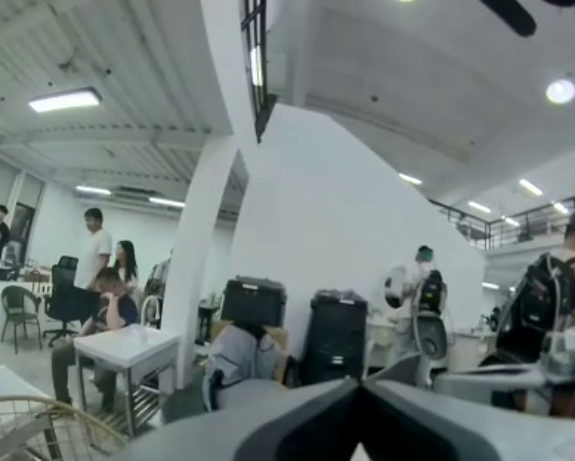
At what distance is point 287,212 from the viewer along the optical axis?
9.553 ft

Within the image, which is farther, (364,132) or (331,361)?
(364,132)

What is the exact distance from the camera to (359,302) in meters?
1.932

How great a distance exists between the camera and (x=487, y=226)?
457.2 centimetres

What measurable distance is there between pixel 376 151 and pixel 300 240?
5595 mm

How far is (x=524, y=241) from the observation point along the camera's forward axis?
11.387 ft

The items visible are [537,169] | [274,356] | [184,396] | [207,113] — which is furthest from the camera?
[537,169]

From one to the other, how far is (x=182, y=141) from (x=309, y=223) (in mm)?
1849

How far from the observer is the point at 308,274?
272.2 cm

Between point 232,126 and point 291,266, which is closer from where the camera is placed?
point 232,126

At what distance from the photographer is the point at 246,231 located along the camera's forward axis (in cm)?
285.6

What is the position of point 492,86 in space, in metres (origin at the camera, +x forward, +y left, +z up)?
(3.203, -4.075, 3.440)

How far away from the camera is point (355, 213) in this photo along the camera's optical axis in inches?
115.12

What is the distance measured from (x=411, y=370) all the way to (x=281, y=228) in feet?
7.343

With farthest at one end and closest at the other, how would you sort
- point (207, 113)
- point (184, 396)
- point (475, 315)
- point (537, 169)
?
point (537, 169) > point (475, 315) > point (207, 113) > point (184, 396)

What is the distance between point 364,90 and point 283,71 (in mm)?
2034

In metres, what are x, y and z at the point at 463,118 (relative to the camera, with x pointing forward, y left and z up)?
(4.374, -4.200, 3.103)

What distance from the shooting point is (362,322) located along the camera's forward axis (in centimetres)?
188.8

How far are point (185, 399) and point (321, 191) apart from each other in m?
2.729

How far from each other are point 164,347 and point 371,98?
6301mm

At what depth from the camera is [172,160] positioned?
11.436 feet

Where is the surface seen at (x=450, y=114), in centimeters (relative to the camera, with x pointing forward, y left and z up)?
(448.4, -384.6, 316.9)

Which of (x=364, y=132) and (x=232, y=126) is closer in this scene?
(x=232, y=126)
